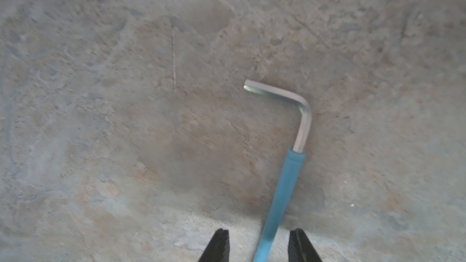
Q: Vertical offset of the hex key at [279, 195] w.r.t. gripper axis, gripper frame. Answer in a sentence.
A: To bring the jaws onto the hex key at [279, 195] vertically in the wrist view, the gripper should travel 1.7 centimeters up.
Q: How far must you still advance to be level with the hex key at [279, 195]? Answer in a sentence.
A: Along the gripper's pointing direction, the hex key at [279, 195] lies ahead of the fingertips by 0.5 centimeters.
